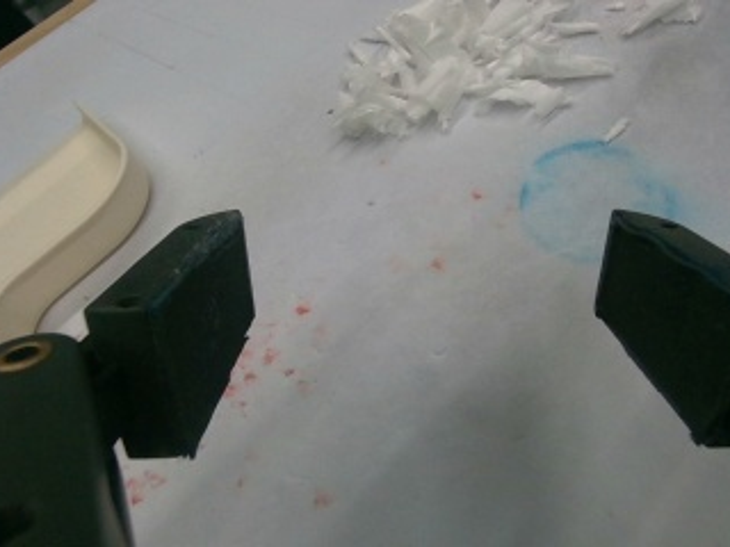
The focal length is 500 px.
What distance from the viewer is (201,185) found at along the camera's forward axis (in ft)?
0.703

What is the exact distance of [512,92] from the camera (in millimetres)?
182

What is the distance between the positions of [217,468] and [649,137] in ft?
0.549

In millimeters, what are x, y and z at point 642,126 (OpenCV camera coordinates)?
(93, -49, 158)

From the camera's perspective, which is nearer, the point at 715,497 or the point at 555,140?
the point at 715,497

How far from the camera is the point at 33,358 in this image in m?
0.071

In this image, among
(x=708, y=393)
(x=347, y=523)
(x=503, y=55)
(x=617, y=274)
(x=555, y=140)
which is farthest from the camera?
(x=503, y=55)

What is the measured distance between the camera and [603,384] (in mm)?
120

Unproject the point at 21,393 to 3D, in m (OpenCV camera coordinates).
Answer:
(-0.043, 0.015, 0.064)

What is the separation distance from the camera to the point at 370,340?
14.8 centimetres

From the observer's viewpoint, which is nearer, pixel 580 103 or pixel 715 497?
pixel 715 497

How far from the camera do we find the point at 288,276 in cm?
17.1

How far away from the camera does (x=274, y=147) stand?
8.38 inches

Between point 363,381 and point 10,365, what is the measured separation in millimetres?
88

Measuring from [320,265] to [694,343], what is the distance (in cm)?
11.6

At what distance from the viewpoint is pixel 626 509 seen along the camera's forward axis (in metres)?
0.105

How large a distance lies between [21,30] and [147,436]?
173.3cm
